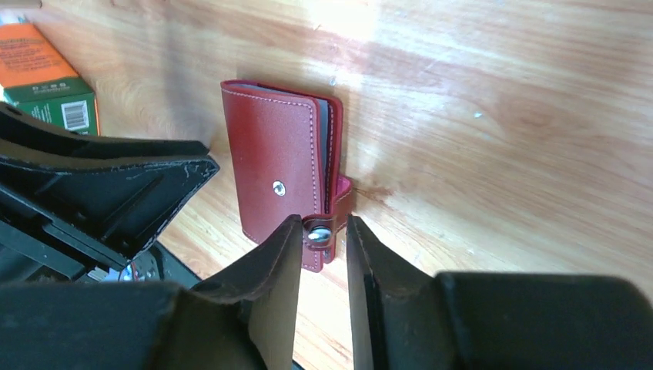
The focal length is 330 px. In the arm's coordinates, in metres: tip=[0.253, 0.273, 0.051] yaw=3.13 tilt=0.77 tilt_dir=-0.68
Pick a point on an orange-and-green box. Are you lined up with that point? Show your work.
Orange-and-green box: pixel (46, 85)
Where the gripper would land, going straight down: (321, 215)
Error right in the image ≈ -0.341 m
Error up in the image ≈ 0.035 m
Image right, in the arm's axes = (cos(yaw), sin(yaw)) = (cos(3.13), sin(3.13)) = (-1.000, 0.012)
Image up, in the arm's axes = (-sin(yaw), cos(yaw)) = (-0.012, -1.000)
Move = error right × image right + error up × image up = -0.341 × (-1.000, 0.012) + 0.035 × (-0.012, -1.000) = (0.341, -0.039) m
New position = tip + move = (0.253, 0.273) + (0.341, -0.039) = (0.594, 0.234) m
Distance to move = √(0.341² + (-0.039)²) = 0.343 m
Lined up (within 0.02 m)? 0.343 ≥ 0.02, so no
